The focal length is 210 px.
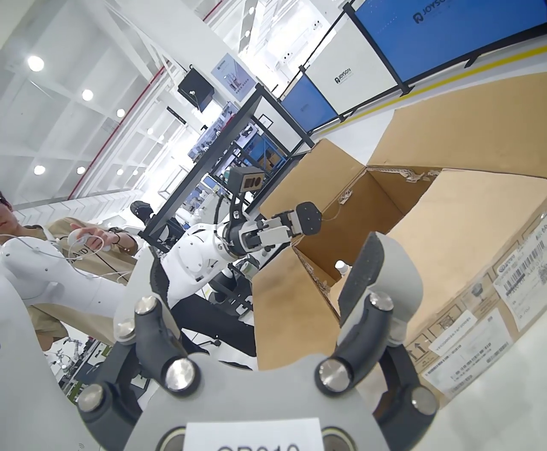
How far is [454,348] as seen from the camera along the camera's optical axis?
196 millimetres

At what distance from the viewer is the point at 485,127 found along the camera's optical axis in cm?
22.2

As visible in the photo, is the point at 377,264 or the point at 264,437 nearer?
the point at 264,437

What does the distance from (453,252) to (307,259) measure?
0.293 meters

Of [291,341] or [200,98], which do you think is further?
[200,98]

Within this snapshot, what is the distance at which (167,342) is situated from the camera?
6.6 cm

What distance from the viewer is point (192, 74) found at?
3.280 metres

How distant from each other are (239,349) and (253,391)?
3.936 feet

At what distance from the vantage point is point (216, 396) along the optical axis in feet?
0.175

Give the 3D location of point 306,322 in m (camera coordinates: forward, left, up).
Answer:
(0.274, -0.047, -0.133)

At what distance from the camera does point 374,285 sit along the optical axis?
7.5 cm

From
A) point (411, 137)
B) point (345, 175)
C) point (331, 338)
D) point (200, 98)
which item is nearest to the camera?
point (331, 338)

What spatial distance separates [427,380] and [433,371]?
1.5 centimetres

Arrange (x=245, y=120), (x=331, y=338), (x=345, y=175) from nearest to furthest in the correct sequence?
(x=331, y=338), (x=345, y=175), (x=245, y=120)

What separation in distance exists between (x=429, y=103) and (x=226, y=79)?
149.42 inches

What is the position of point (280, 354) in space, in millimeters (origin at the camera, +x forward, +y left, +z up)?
(262, -11, -169)

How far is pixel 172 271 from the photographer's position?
0.442m

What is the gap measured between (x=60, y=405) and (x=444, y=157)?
71.3cm

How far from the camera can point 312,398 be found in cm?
5.4

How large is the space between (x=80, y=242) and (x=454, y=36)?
3.132m

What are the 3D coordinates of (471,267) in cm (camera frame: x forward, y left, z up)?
(17.2, -17.5, -3.8)

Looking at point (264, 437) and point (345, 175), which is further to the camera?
point (345, 175)

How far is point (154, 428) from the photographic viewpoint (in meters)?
0.045
